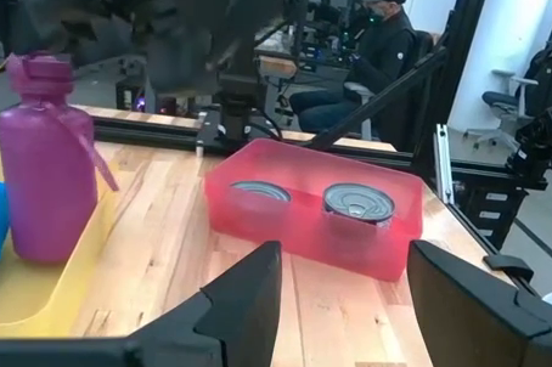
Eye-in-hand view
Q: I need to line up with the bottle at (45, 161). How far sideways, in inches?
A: left: 9.1 in
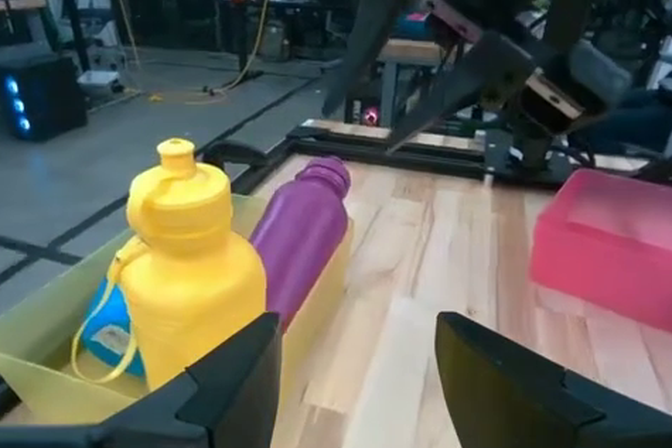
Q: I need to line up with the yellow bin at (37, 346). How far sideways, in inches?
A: left: 8.5 in
